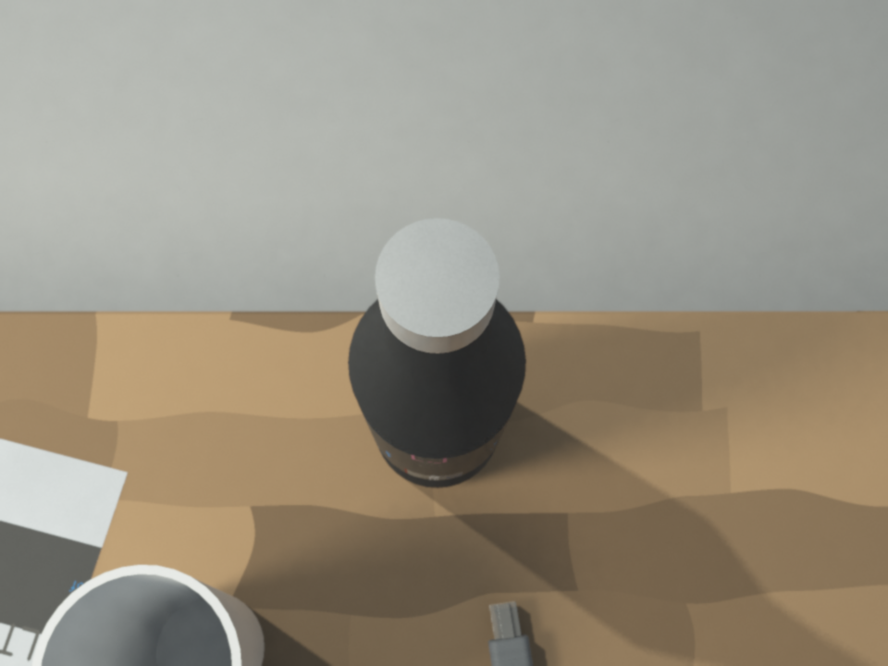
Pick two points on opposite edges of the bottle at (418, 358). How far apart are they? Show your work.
Real size ≈ 5.7 cm
Edge pixels: (351, 381), (517, 326)
Size in pixels = √((517 − 351)² + (381 − 326)²) = 175 px
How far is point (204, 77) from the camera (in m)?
1.245
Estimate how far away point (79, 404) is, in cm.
45.3
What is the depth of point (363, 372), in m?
0.302
